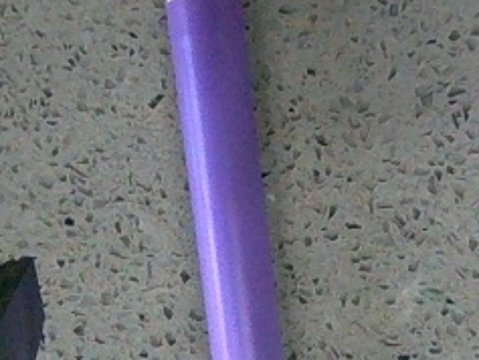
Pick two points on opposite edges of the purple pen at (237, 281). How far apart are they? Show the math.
Physical span ~ 1.5 cm
Edges: (203, 286), (276, 277)
Span in pixels = sqrt((276 - 203)**2 + (286 - 277)**2) = 74 px
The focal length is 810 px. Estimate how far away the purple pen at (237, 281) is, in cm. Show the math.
Distance from the camera = focal length * physical span / span in pixels = 810 * 1.5 / 74 = 16.4 cm
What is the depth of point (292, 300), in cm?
17.4
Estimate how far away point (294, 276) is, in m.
0.17
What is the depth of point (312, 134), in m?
0.17
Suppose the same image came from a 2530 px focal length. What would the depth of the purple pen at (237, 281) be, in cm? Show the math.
Distance from the camera = focal length * physical span / span in pixels = 2530 * 1.5 / 74 = 51.3 cm
